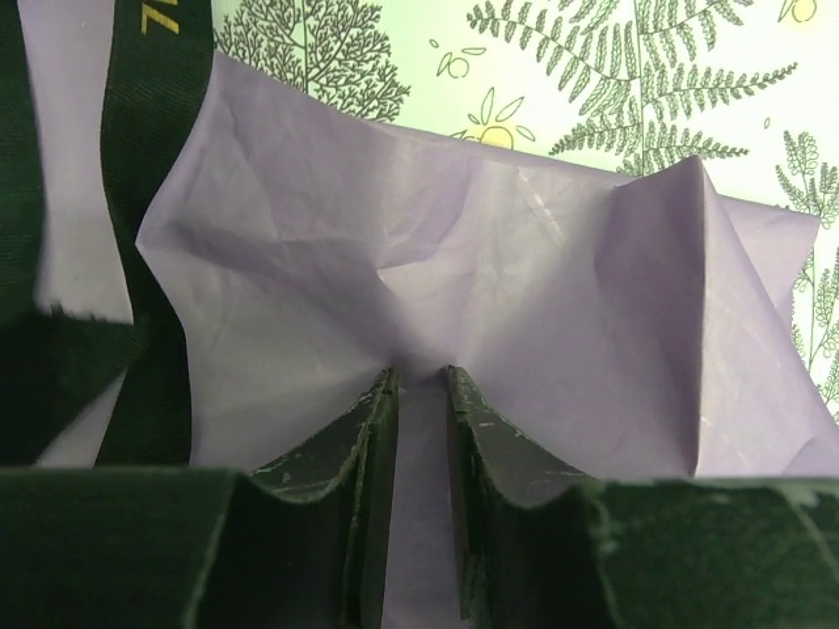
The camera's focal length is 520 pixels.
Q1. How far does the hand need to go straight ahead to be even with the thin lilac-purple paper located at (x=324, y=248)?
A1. 0.023m

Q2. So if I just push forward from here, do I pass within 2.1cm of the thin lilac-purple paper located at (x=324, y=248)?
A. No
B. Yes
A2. A

